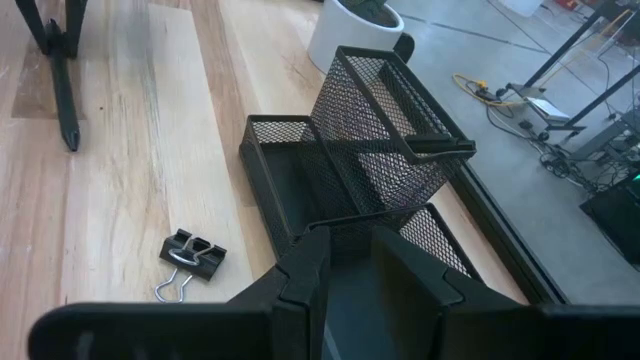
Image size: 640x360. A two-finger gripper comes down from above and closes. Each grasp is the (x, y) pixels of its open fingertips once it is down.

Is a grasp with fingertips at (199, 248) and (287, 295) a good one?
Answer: No

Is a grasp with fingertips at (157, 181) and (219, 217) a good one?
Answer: No

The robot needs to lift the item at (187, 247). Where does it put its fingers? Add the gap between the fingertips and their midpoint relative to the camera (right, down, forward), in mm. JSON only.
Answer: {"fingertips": [[145, 233], [238, 276]], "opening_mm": 60, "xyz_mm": [-75, 44, 191]}

